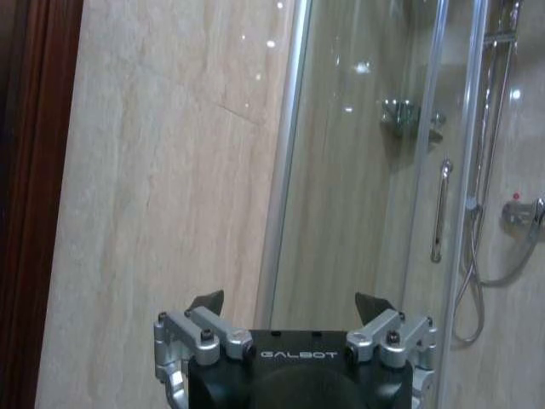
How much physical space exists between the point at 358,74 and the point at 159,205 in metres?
0.52

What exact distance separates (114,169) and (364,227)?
1.715 feet

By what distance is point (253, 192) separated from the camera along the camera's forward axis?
0.75m

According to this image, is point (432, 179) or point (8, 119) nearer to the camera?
point (8, 119)

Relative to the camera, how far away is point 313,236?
2.356ft

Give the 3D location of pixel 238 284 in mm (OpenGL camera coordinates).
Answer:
(-104, -152, -741)

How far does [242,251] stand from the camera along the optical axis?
739 millimetres

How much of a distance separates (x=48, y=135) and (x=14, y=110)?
0.158ft

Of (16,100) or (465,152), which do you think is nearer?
(16,100)

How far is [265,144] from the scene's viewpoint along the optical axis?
77.0 cm

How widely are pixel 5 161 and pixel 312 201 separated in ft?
1.96

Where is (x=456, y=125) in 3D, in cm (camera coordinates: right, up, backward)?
(35.8, 12.4, -55.2)

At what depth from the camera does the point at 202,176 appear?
638 mm

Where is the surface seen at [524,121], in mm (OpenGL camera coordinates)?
(945, 251, -1061)

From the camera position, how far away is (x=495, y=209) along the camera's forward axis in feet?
3.59

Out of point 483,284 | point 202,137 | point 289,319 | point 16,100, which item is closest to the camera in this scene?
point 16,100

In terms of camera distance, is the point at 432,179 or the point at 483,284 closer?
the point at 432,179

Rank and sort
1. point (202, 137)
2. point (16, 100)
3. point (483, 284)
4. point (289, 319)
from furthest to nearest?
point (483, 284), point (289, 319), point (202, 137), point (16, 100)

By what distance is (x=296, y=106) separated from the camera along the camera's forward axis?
801mm

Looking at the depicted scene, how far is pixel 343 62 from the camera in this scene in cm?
72.4

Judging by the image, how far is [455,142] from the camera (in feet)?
1.81

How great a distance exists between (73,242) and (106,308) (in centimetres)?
11.0

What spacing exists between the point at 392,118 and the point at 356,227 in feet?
0.66
